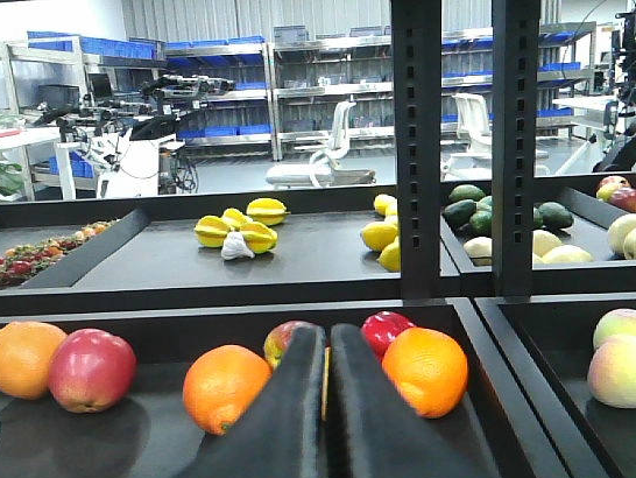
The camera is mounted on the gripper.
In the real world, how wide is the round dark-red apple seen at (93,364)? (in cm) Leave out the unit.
9
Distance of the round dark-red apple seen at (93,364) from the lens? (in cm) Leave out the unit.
65
